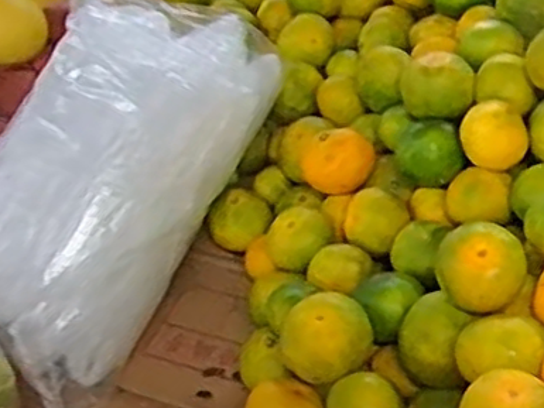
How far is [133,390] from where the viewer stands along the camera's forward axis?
707 millimetres

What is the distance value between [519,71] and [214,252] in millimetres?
317

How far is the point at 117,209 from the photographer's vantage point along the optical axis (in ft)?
2.164

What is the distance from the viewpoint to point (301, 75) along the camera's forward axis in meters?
0.823

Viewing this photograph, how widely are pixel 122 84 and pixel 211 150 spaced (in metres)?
0.088

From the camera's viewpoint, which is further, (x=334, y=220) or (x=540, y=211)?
(x=334, y=220)

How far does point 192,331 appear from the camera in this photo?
73.0 centimetres

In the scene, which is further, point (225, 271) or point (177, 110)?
point (225, 271)

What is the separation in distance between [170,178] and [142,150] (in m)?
0.032

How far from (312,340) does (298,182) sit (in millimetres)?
256

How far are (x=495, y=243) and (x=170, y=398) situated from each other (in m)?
0.314

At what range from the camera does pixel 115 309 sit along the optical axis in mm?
652

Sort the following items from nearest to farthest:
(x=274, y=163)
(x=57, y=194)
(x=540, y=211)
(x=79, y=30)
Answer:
(x=540, y=211)
(x=57, y=194)
(x=79, y=30)
(x=274, y=163)

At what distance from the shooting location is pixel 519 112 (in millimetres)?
635

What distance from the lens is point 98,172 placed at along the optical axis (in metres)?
0.660

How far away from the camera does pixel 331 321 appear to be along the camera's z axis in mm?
561

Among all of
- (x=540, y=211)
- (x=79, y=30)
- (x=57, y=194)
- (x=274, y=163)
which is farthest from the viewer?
(x=274, y=163)

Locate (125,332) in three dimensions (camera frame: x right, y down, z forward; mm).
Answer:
(-116, 102, 662)

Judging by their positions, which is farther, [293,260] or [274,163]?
[274,163]

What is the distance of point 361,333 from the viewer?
565 mm

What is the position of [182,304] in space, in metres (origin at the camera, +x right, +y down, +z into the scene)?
(-0.080, 0.092, 0.756)

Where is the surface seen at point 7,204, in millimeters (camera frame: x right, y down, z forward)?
(-206, 1, 670)

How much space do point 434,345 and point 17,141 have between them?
374 millimetres
